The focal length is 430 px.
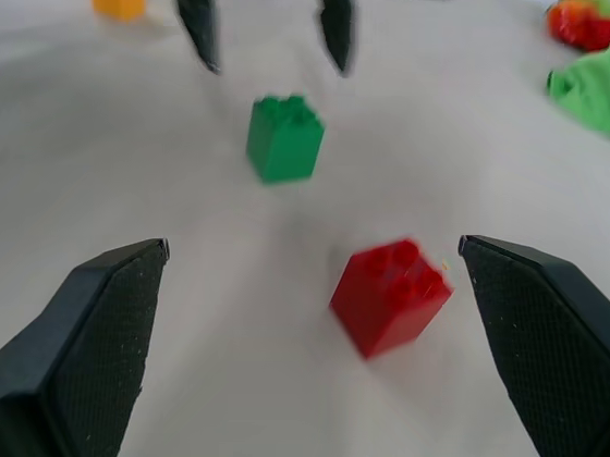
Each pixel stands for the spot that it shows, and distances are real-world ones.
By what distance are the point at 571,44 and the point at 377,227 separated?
1.627 ft

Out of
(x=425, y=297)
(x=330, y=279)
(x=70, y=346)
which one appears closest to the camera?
(x=70, y=346)

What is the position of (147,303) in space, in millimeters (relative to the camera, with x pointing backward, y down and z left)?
(-88, 15, 32)

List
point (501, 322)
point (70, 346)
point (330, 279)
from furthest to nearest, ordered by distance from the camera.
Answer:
1. point (330, 279)
2. point (501, 322)
3. point (70, 346)

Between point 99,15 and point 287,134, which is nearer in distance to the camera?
point 287,134

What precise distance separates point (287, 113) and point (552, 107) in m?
0.31

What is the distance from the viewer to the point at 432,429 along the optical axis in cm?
16.9

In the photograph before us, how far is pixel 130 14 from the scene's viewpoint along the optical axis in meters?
0.34

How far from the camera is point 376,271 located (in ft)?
0.56

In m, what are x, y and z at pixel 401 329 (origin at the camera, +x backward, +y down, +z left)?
(-0.173, 0.040, -0.038)

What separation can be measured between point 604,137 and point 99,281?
45.0 centimetres

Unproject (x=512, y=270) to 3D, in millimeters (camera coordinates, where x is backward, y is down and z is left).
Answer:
(-83, 8, -40)

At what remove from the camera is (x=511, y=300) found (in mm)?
83

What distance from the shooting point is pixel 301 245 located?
22.1 centimetres

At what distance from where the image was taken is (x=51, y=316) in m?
0.06

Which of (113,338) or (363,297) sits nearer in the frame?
(113,338)

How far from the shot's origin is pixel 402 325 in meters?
0.17

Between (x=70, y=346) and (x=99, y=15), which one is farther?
(x=99, y=15)

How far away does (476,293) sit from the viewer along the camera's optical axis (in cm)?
9.9

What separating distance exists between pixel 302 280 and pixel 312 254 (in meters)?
0.02

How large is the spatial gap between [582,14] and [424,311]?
1.889 feet

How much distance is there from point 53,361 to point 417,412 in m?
0.15

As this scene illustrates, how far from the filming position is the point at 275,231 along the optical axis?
22.4 cm
